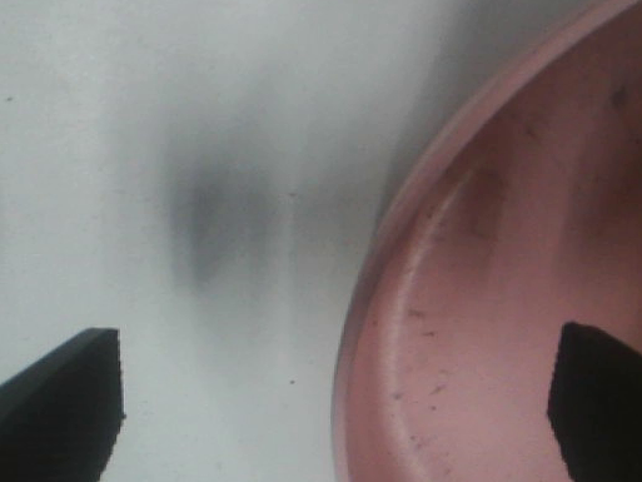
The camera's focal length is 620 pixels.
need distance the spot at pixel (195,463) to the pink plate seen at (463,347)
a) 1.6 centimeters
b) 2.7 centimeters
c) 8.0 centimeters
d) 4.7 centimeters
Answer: c)
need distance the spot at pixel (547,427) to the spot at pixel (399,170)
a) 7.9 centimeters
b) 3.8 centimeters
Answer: a)
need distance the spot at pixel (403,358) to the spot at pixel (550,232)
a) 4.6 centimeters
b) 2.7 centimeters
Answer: a)
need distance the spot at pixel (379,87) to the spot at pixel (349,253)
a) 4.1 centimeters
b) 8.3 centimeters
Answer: a)
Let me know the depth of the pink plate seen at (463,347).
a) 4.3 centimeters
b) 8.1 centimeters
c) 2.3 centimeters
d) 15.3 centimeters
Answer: d)
